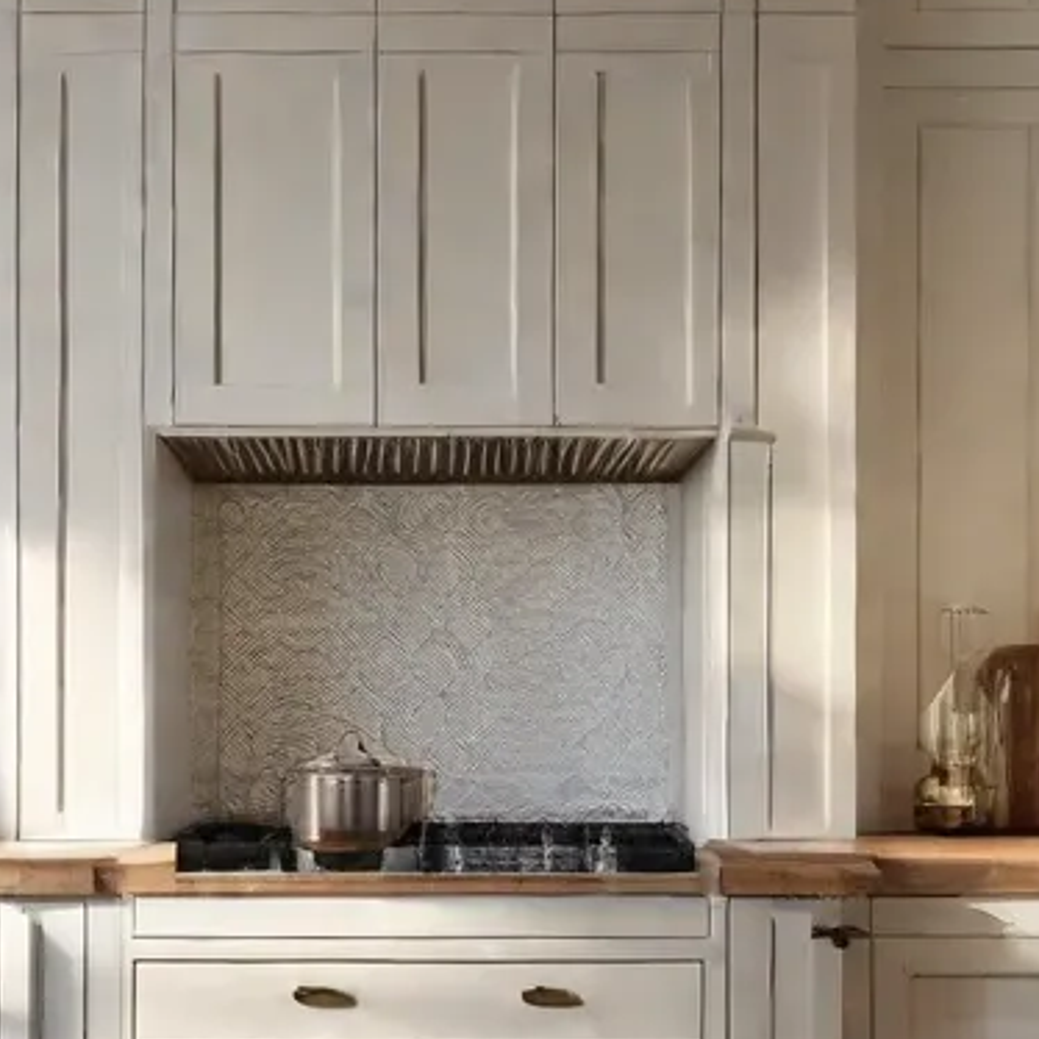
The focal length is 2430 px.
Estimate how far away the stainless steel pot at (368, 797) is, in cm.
396.3
